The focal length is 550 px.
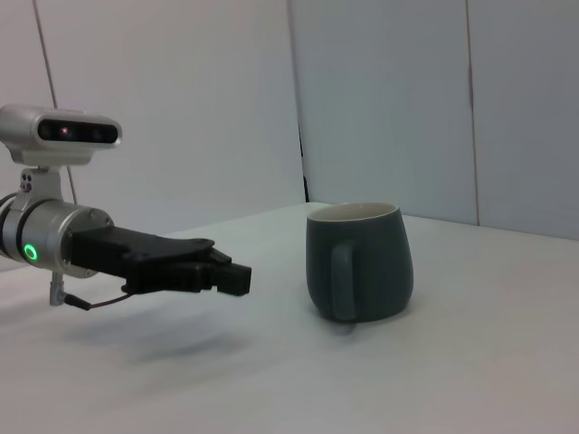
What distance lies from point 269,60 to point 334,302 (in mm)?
657

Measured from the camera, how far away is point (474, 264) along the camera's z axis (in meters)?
0.584

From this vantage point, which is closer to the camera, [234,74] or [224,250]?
[224,250]

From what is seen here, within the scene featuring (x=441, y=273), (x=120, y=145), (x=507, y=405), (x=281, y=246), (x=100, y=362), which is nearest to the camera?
(x=507, y=405)

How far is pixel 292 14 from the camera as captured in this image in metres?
0.992

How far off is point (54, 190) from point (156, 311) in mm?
154

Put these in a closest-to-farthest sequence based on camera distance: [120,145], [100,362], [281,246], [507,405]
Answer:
[507,405]
[100,362]
[281,246]
[120,145]

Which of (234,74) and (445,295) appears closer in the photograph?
(445,295)

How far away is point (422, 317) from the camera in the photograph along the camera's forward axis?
461 mm

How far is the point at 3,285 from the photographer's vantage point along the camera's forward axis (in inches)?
28.59

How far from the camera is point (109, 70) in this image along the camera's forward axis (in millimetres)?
848

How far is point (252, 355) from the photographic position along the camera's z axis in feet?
1.402

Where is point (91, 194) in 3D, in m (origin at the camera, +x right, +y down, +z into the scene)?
(-0.317, -0.037, 0.859)

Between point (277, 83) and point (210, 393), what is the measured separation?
739 mm

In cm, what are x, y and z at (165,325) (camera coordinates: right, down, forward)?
(-12.2, 10.1, 51.3)

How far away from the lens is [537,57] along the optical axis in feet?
2.013

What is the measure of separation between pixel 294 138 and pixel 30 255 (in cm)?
66.4

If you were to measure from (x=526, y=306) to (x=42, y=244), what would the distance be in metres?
0.401

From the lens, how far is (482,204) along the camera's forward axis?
2.371 feet

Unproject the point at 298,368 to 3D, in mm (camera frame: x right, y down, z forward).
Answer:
(3, 109, 398)

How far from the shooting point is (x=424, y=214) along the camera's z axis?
32.17 inches

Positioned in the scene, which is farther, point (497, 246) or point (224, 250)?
point (224, 250)

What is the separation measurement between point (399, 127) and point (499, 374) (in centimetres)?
52.1
